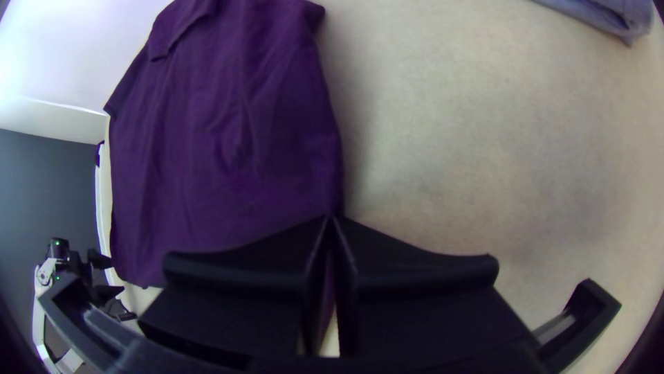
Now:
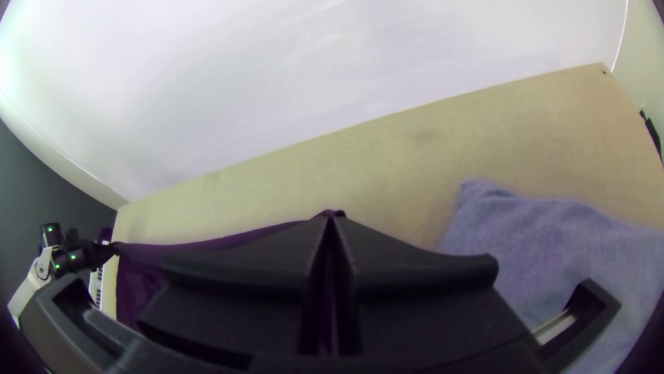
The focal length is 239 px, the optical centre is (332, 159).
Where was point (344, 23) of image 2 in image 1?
out of view
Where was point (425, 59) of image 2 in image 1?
out of view
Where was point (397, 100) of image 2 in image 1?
out of view
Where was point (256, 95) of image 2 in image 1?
out of view
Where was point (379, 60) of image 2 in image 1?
out of view
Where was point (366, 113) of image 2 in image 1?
out of view
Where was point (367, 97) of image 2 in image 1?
out of view
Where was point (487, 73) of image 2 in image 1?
out of view
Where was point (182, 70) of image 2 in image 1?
out of view
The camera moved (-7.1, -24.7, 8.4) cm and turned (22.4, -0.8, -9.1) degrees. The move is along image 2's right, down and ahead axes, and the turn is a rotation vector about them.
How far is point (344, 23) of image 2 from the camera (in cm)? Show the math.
Same point in image 1: out of view, so can't triangulate
Depth by eye ≈ 27.5 cm
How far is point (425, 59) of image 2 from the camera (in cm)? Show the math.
Same point in image 1: out of view, so can't triangulate
Depth by eye ≈ 31.6 cm
